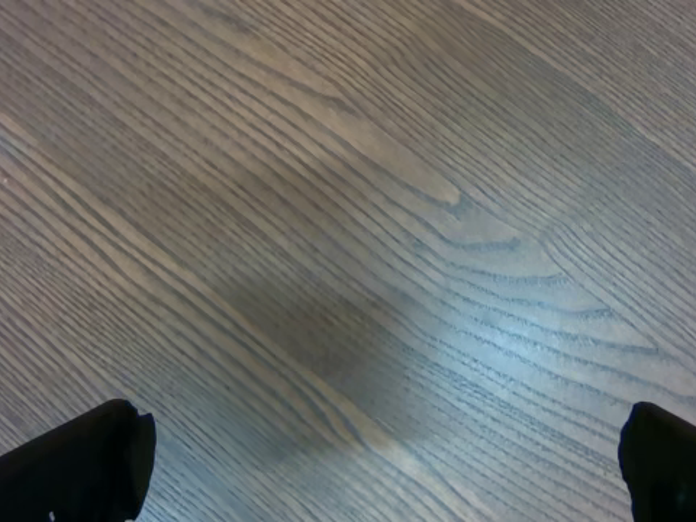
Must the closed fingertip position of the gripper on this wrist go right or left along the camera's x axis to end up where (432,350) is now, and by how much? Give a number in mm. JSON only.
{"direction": "right", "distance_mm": 41}

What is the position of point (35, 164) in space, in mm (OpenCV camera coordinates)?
(-165, -51, 255)

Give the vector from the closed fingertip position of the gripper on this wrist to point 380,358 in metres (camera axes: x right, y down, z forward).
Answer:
(0.013, 0.017, 0.149)

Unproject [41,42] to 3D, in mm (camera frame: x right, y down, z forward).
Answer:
(-166, -119, 262)

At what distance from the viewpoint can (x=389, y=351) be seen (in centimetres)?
24.4

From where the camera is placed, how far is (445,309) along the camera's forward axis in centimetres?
24.5

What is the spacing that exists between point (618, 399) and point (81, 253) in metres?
0.292

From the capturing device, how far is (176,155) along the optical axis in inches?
10.04

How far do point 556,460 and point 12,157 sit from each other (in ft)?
1.073

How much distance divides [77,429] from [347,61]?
0.749ft

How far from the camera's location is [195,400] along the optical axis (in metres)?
0.243

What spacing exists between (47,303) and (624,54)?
340 mm

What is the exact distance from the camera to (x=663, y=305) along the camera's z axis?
244 mm

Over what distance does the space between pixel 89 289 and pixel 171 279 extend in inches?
1.68

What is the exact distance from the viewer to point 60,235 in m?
0.252

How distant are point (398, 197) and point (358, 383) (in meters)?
0.099

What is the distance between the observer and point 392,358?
0.799 feet

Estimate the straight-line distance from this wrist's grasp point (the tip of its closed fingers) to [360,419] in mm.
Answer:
153

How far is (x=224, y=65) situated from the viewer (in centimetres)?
25.9

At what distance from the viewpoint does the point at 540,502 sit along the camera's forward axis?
23.6 cm

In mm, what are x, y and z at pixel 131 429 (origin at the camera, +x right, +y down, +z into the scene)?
(-44, 34, 97)

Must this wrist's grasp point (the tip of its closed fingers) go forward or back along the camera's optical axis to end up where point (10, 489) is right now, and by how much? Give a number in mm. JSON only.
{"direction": "back", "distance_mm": 26}
